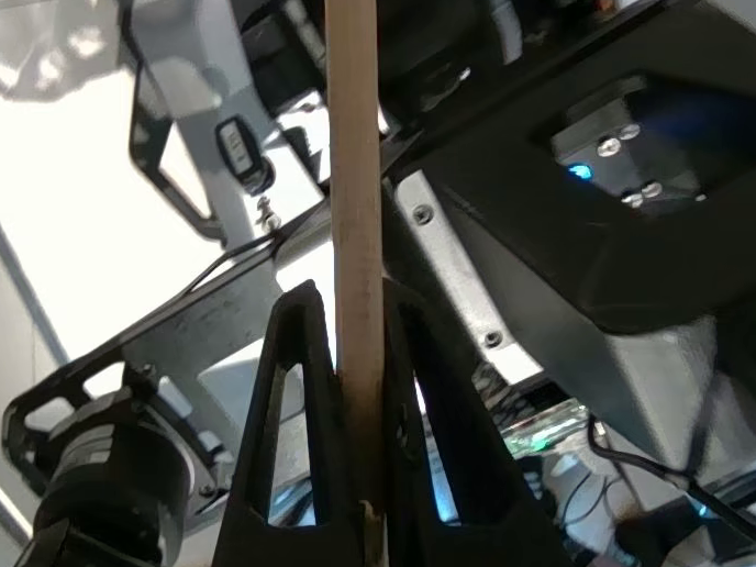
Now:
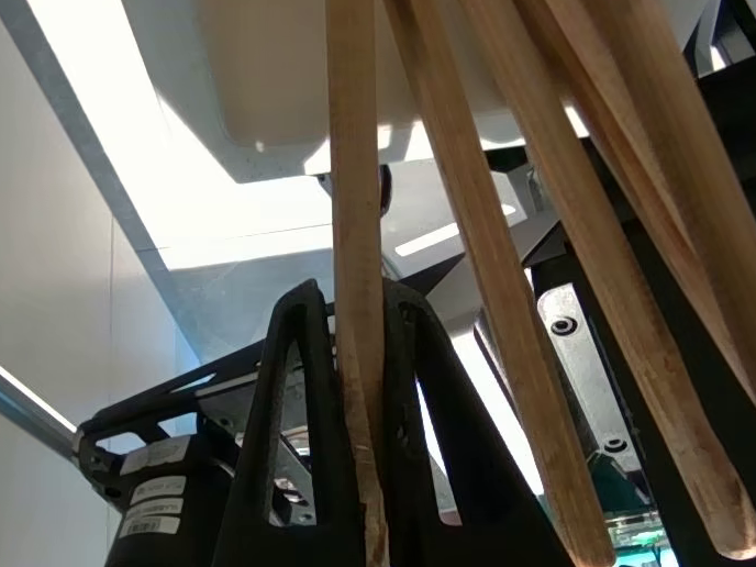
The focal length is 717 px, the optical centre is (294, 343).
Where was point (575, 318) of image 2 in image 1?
[430, 204]
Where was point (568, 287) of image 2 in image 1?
[418, 174]
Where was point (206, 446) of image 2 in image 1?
[131, 398]
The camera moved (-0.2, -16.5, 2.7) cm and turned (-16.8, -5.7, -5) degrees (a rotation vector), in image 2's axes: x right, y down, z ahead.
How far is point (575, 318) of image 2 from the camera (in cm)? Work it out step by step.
Match in image 1: (430, 204)
Lens distortion: small
Without the rotation = (430, 204) rotated by (16.8, 5.7, 5) degrees = (549, -24)
Disparity in y = -24 − 318 = -342 px
Pixels from centre = -24 − 343 = -367 px
Depth = (focal length × move down − pixels from centre × move ahead) ÷ disparity = (717 × (-16.5) − (-367) × 2.7) ÷ (-342) = (-11830.5 − (-990.9)) ÷ (-342) = -10839.6 ÷ (-342) = 31.7 cm
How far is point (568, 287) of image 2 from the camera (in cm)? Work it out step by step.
Match in image 1: (418, 174)
Lens distortion: small
Without the rotation = (418, 174) rotated by (16.8, 5.7, 5) degrees = (541, -62)
Disparity in y = -62 − 287 = -349 px
Pixels from centre = -62 − 343 = -405 px
Depth = (focal length × move down − pixels from centre × move ahead) ÷ disparity = (717 × (-16.5) − (-405) × 2.7) ÷ (-349) = (-11830.5 − (-1093.5)) ÷ (-349) = -10737 ÷ (-349) = 30.8 cm
